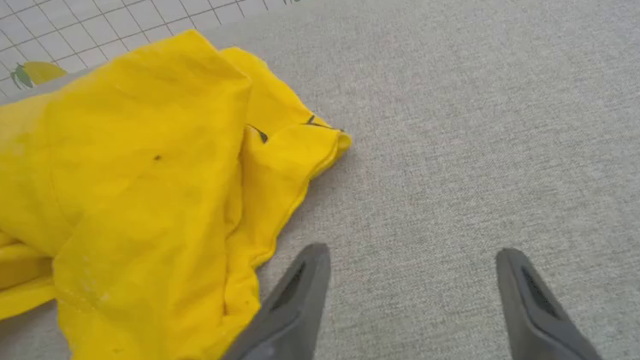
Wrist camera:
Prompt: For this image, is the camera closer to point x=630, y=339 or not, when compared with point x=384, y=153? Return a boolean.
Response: True

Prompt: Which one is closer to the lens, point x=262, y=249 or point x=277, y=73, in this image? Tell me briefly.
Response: Measured from the camera, the closer of point x=262, y=249 and point x=277, y=73 is point x=262, y=249.

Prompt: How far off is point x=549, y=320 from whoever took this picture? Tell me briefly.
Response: Point x=549, y=320 has a depth from the camera of 72 millimetres.

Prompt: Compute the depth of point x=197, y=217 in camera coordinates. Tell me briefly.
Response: Point x=197, y=217 lies at roughly 152 millimetres from the camera.

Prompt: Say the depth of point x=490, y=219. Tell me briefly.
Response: Measured from the camera, point x=490, y=219 is 141 millimetres away.

